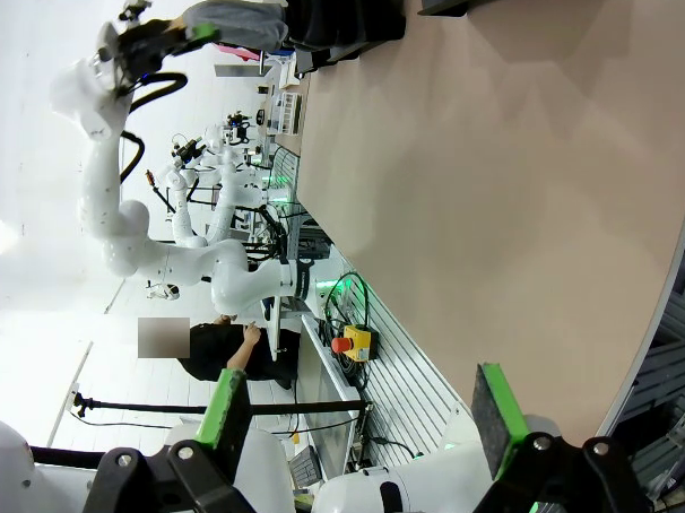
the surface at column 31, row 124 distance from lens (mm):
3492
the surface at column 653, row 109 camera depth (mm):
201
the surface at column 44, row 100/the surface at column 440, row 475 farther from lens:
surface at column 44, row 100
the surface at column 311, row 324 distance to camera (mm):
1409
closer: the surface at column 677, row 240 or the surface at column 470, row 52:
surface at column 677, row 240
